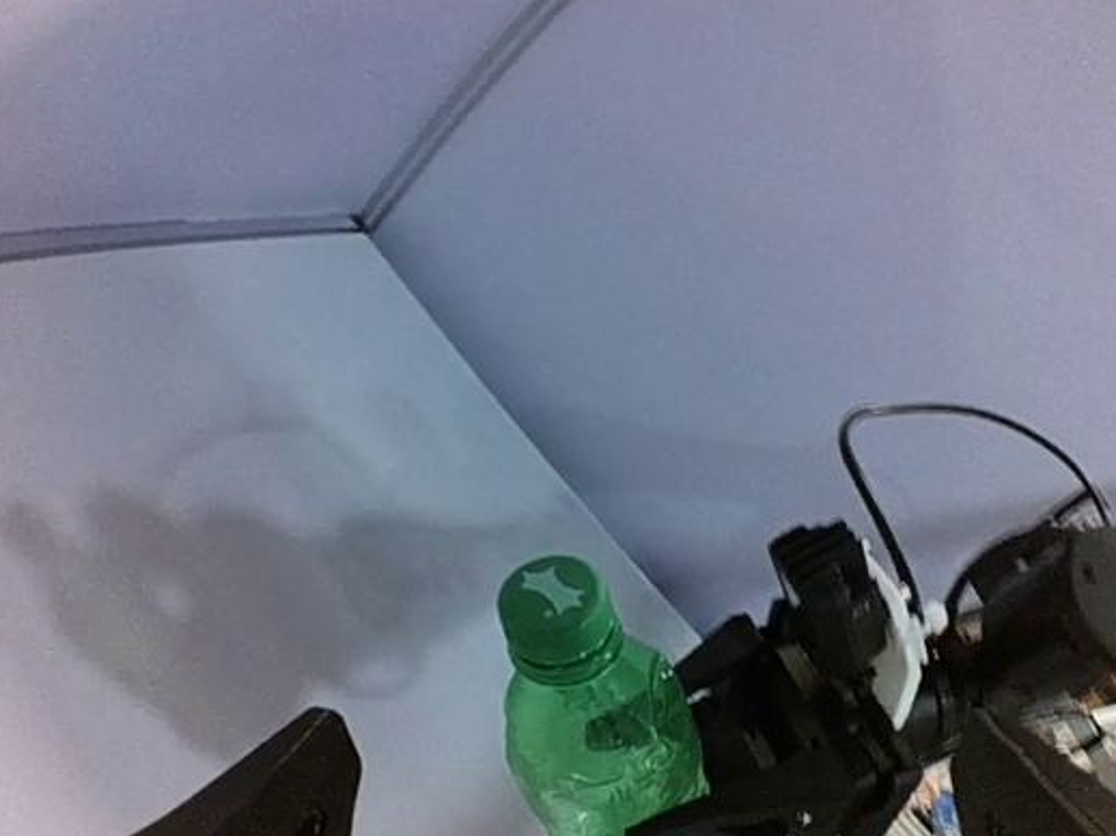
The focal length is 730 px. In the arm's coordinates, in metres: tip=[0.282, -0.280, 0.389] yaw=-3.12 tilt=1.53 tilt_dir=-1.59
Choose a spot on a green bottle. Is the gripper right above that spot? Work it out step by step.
Green bottle: pixel (602, 744)
Where the gripper would land: below the image
Error right in the image ~ 0.054 m
Error up in the image ~ 0.061 m
Image right, in the arm's axes = (cos(yaw), sin(yaw)) = (cos(-3.12), sin(-3.12)) = (-1.000, -0.022)
Image up, in the arm's axes = (-sin(yaw), cos(yaw)) = (0.022, -1.000)
Move = error right * image right + error up * image up = 0.054 * (-1.000, -0.022) + 0.061 * (0.022, -1.000) = (-0.053, -0.062) m
Goal = tip + move = (0.282, -0.280) + (-0.053, -0.062) = (0.229, -0.342) m
Distance to move = sqrt((-0.053)**2 + (-0.062)**2) = 0.082 m
Lined up (within 0.02 m)? 0.082 >= 0.02, so no
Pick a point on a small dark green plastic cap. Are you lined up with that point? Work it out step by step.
Small dark green plastic cap: pixel (559, 619)
Where the gripper would land: below the image
Error right in the image ~ 0.018 m
Error up in the image ~ 0.071 m
Image right, in the arm's axes = (cos(yaw), sin(yaw)) = (cos(-3.12), sin(-3.12)) = (-1.000, -0.022)
Image up, in the arm's axes = (-sin(yaw), cos(yaw)) = (0.022, -1.000)
Move = error right * image right + error up * image up = 0.018 * (-1.000, -0.022) + 0.071 * (0.022, -1.000) = (-0.016, -0.071) m
Goal = tip + move = (0.282, -0.280) + (-0.016, -0.071) = (0.266, -0.351) m
Distance to move = sqrt((-0.016)**2 + (-0.071)**2) = 0.073 m
Lined up (within 0.02 m)? 0.073 >= 0.02, so no
